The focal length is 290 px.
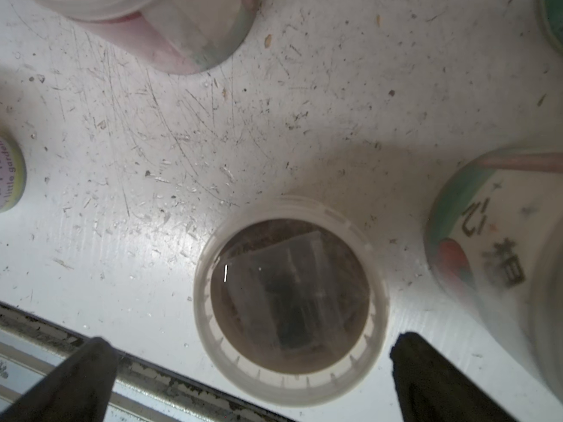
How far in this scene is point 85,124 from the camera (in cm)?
16.0

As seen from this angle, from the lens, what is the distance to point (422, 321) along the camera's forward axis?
0.171 metres

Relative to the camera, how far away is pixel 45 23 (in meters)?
0.150

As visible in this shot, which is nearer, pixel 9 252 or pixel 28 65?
pixel 28 65

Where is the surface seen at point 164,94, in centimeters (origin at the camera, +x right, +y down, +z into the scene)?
(-6.8, -6.3, 15.6)

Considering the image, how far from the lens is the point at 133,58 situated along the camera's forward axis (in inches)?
6.02

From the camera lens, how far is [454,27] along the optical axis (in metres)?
0.147

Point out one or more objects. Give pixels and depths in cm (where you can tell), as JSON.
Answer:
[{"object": "clear-lidded seed jar", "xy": [290, 300]}, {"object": "table", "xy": [320, 117], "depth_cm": 15.6}]

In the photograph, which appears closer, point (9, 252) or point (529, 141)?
point (529, 141)

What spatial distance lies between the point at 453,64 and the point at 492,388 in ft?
0.528

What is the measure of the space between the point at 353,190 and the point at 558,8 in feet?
0.357

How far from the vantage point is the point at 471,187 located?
0.136 metres

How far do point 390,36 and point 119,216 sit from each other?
179 mm

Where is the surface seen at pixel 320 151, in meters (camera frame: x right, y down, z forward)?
(0.021, -0.031, 0.158)

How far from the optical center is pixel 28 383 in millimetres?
189

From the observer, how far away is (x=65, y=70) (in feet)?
0.507

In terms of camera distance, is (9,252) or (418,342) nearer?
(418,342)

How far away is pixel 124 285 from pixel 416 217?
6.90 inches
